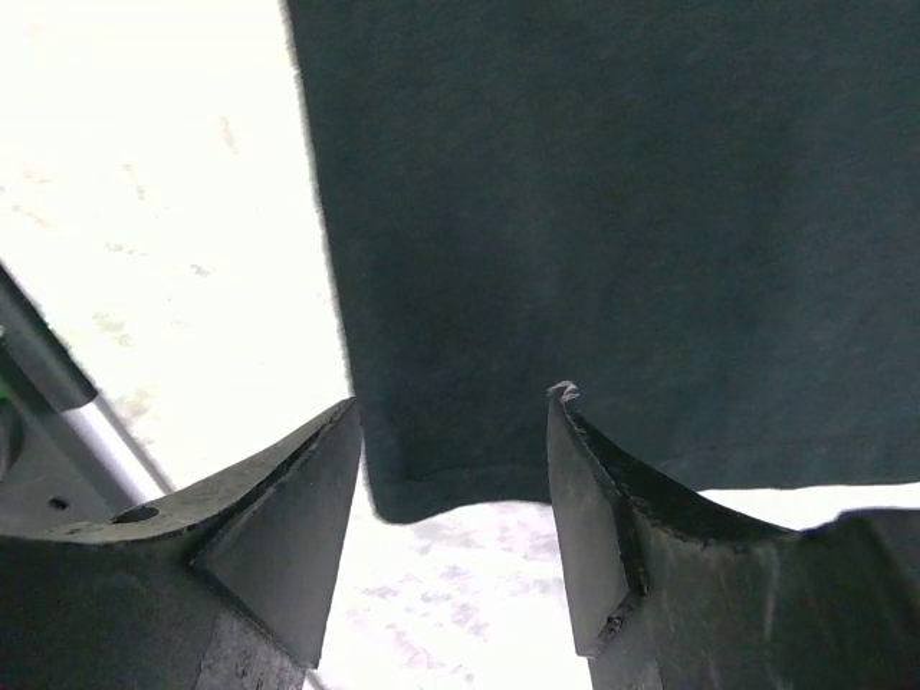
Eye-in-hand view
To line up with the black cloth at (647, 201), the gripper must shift right.
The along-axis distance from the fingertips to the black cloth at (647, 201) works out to 42 mm.
